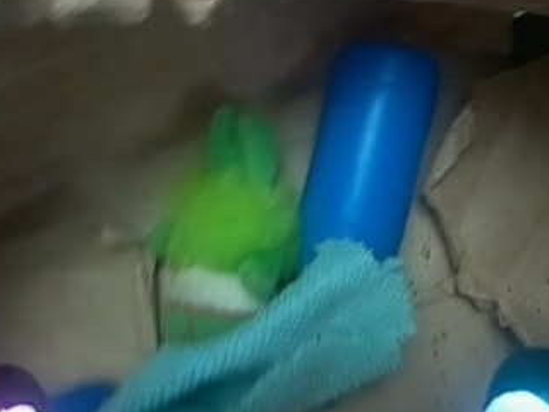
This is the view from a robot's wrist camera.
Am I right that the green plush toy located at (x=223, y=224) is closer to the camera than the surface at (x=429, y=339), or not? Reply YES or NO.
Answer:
YES
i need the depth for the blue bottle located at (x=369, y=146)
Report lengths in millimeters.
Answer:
Around 170 millimeters
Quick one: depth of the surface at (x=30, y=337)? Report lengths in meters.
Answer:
Around 0.204 meters
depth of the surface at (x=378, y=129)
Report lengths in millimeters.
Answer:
Around 170 millimeters
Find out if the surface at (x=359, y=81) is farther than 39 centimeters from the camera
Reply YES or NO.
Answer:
NO
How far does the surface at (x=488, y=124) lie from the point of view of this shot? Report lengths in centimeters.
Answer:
Around 19.8 centimeters
